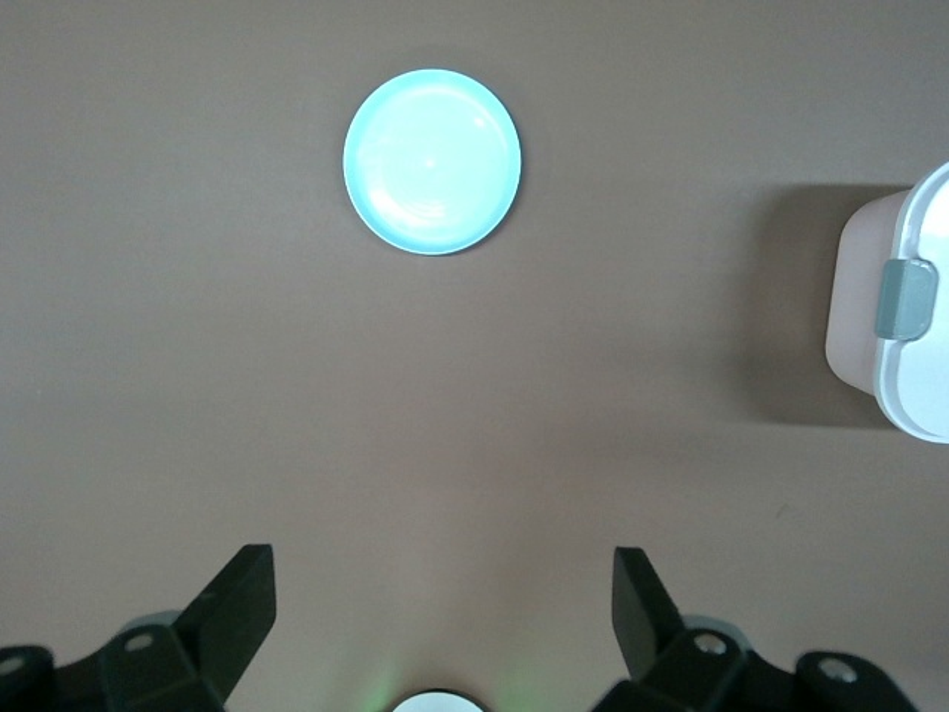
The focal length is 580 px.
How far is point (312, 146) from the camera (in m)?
0.618
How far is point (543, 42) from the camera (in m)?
0.589
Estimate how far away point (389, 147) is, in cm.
60.9
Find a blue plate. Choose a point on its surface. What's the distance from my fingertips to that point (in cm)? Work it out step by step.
Where the fingertips would meet: pixel (443, 579), depth ≈ 16.4 cm
Blue plate: pixel (433, 147), depth ≈ 60.6 cm
Forward = object depth - fingertip depth = 60.6 - 16.4 = 44.2 cm
Right of the fingertips ≈ -3.8 cm
Down from the fingertips ≈ -28.9 cm
Straight-line distance = √(forward² + right² + down²) = √(44.2² + (-3.8)² + (-28.9)²) = 52.9 cm
